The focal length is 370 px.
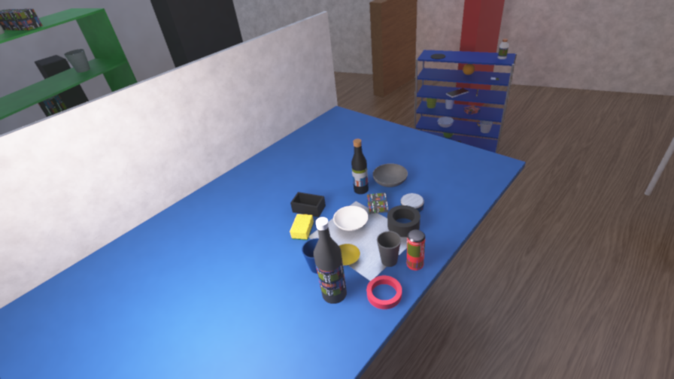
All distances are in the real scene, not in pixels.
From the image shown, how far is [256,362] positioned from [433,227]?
2.355 ft

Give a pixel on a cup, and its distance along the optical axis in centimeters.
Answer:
[389, 241], 120.2 centimeters

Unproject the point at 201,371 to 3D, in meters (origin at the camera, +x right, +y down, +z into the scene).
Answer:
(-0.359, 0.482, 0.988)

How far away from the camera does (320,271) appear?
3.390 ft

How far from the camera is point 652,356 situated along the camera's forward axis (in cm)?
152.9

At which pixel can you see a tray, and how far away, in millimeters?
[310, 201], 1469 millimeters

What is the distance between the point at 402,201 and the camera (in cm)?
138.7

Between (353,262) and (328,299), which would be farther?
(353,262)

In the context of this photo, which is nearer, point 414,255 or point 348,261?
point 414,255

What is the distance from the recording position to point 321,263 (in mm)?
1003

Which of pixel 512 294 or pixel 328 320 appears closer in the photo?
pixel 328 320

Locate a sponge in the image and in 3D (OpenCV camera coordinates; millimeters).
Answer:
(302, 227), at (-124, 135, 1325)

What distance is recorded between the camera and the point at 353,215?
4.571ft

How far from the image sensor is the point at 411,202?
137.5cm

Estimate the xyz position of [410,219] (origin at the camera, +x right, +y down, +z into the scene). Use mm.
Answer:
(264, 107, 1349)

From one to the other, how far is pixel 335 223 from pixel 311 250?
15.7cm

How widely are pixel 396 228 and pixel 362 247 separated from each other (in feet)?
0.434

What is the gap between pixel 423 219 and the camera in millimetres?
1348

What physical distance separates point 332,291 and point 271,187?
65.8cm

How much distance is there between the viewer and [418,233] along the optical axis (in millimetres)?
1115
